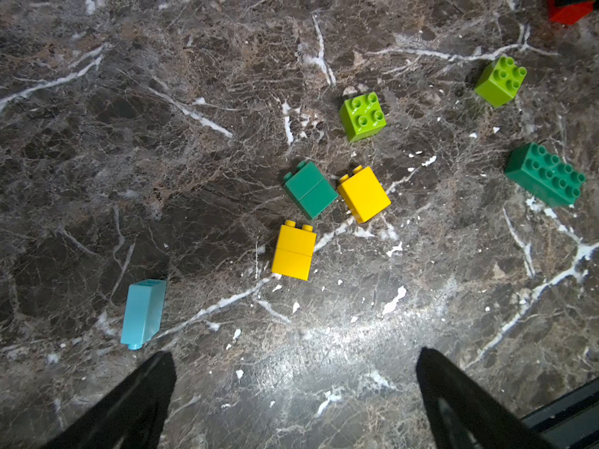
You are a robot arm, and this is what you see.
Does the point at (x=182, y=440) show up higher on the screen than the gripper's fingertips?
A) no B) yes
A
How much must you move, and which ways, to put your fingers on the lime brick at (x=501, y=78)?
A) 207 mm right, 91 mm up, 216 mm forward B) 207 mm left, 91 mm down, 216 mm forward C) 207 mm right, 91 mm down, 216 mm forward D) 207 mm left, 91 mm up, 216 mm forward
A
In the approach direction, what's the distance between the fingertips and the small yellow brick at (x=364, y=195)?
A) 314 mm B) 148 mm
B
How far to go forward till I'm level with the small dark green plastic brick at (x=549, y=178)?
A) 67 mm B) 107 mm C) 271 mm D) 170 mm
D
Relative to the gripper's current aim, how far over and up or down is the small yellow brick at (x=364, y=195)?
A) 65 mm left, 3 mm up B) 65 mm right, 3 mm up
B
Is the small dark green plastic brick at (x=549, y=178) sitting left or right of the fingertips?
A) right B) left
A
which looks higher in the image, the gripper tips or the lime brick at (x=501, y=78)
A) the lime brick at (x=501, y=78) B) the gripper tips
A
